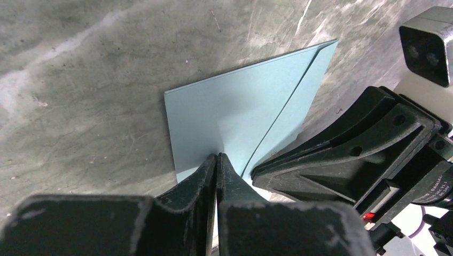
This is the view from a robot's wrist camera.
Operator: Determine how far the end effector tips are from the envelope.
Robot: 0.035 m in a straight line.
